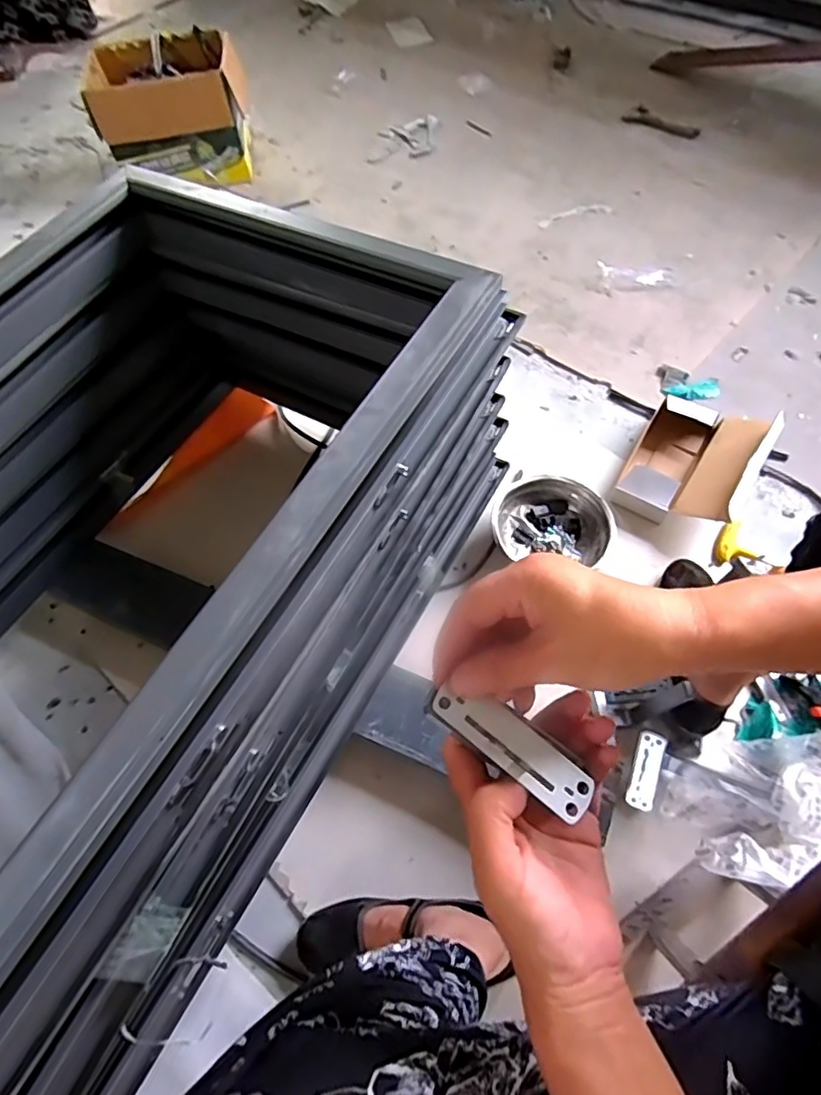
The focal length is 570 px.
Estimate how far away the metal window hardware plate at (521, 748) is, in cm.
30.5
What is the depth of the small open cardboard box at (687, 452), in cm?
95.0
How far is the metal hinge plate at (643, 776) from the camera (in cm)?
70.8
